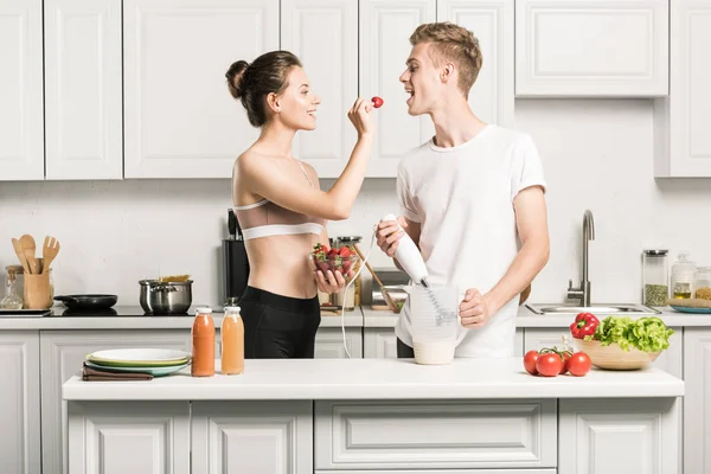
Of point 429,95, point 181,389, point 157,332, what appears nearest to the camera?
point 181,389

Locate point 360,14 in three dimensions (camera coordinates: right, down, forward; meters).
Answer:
(0.02, -0.95, 4.20)

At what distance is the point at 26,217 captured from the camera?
181 inches

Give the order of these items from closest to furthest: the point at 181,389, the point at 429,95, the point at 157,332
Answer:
the point at 181,389, the point at 429,95, the point at 157,332

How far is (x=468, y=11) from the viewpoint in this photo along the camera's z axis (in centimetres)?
422

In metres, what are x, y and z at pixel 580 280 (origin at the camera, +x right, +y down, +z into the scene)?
(1.07, 0.21, 4.66)

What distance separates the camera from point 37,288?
13.7ft

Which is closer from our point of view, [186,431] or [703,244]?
[186,431]

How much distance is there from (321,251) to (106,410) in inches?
32.8

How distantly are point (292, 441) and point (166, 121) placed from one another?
2.18m

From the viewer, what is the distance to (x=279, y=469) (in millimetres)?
2404

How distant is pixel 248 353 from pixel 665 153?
7.61 feet

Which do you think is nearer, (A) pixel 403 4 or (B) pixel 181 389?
(B) pixel 181 389

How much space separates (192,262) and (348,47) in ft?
4.13

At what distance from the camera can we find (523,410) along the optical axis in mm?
2402

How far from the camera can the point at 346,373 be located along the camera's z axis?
248cm

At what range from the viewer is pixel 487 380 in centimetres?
239

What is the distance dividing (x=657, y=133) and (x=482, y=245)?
211 centimetres

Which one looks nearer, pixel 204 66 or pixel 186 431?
pixel 186 431

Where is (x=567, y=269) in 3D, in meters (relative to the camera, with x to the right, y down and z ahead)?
(1.00, 0.15, 4.65)

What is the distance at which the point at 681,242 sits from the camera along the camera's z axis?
465cm

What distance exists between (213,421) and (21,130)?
230cm

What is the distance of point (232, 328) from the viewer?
2.44m
